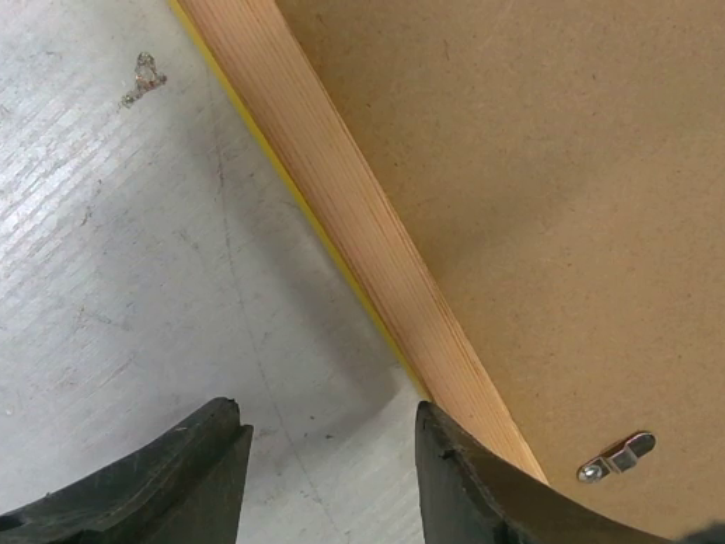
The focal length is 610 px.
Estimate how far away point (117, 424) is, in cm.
14.8
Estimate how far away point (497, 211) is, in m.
0.150
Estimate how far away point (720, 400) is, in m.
0.187
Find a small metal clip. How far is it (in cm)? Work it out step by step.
Pixel: (620, 456)
Opposite edges: (581, 481), (655, 438)
Apparent size = sqrt((655 - 581)**2 + (481 - 438)**2) = 86 px
Physical size ~ 2.7 cm
Depth = focal length * physical size / apparent size = 610 * 2.7 / 86 = 19.2 cm
